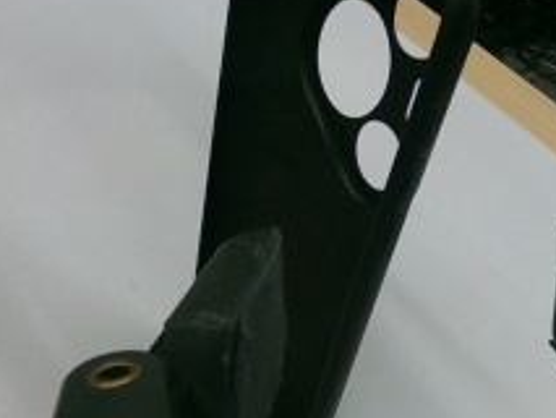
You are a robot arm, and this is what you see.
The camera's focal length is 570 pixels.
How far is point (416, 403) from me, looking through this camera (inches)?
9.7 in

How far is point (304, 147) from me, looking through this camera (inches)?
6.2 in

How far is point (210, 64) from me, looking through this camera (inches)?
15.4 in

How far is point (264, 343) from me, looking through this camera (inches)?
3.3 in

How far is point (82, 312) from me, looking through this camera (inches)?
10.1 in

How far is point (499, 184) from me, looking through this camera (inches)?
14.1 in

